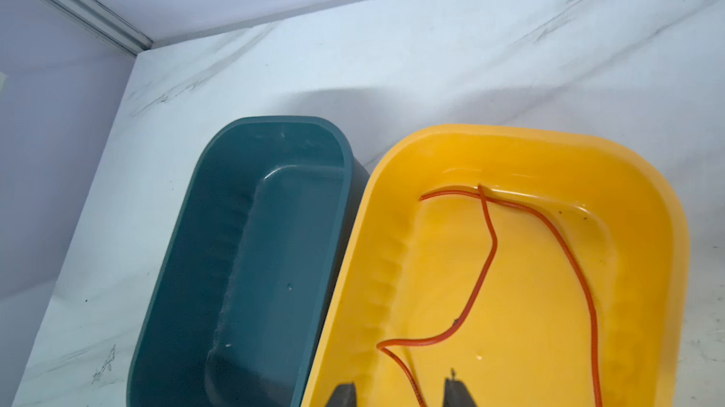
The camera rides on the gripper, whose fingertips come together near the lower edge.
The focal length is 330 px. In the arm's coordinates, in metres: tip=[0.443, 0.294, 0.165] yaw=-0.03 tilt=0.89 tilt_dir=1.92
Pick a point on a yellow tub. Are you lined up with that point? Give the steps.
Yellow tub: pixel (516, 351)
Going straight down, the gripper lands at: (481, 360)
Offset right in the picture ~ 0.023 m
Offset up in the picture ~ 0.006 m
Picture right, in the arm's axes = (cos(yaw), sin(yaw)) = (cos(-0.03), sin(-0.03)) = (1.000, -0.030)
Picture up, in the arm's axes = (-sin(yaw), cos(yaw)) = (0.030, 1.000)
Move = offset right * picture right + offset up * picture up = 0.023 * (1.000, -0.030) + 0.006 * (0.030, 1.000) = (0.023, 0.005) m
Target = tip + move = (0.443, 0.294) + (0.023, 0.005) = (0.466, 0.299) m
Distance to move = sqrt(0.023**2 + 0.005**2) = 0.024 m
Lined up (within 0.02 m)? 0.024 >= 0.02, so no
